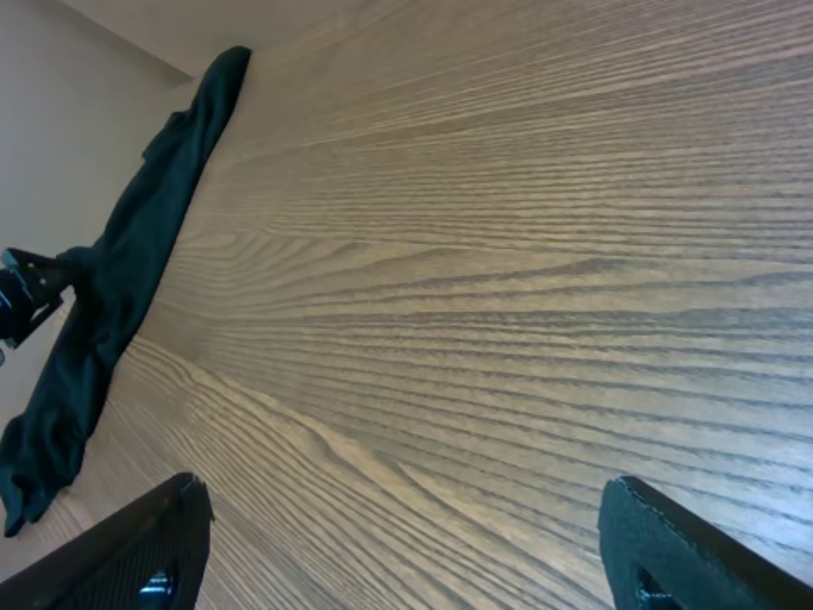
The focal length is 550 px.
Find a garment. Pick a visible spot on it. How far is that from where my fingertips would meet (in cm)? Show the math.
Where the fingertips would meet: pixel (402, 504), depth ≈ 9.5 cm
Garment: pixel (38, 458), depth ≈ 56.5 cm
Ahead = object depth − fingertip depth = 56.5 − 9.5 = 47.0 cm
Right of the fingertips ≈ -37.9 cm
Down from the fingertips ≈ 12.7 cm
Distance = √(ahead² + right² + down²) = √(47.0² + (-37.9)² + 12.7²) = 61.7 cm
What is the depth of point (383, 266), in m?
0.351
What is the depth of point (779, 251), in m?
0.201
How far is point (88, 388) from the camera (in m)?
0.574
